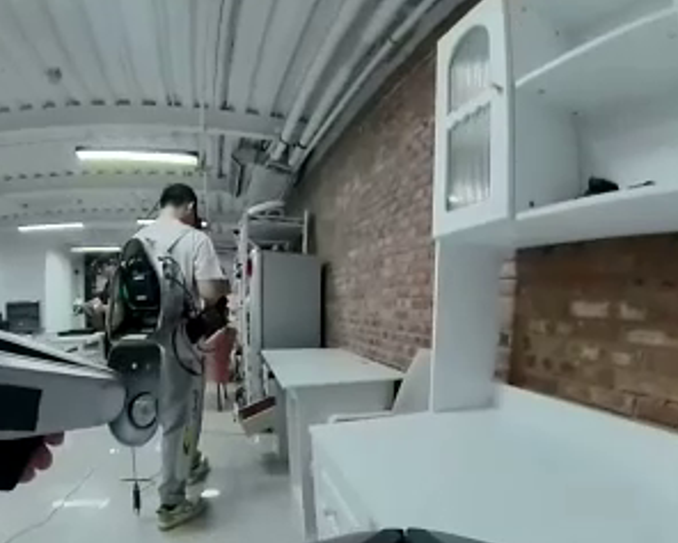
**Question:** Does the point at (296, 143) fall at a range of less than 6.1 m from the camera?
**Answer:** yes

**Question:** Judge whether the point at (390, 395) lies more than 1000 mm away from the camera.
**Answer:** yes

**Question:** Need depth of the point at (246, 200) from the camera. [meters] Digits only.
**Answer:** 5.498

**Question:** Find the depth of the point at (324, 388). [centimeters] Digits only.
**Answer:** 145.5

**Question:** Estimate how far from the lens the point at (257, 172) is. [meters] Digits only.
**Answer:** 4.528

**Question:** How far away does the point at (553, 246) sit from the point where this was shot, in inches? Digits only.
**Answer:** 36.9

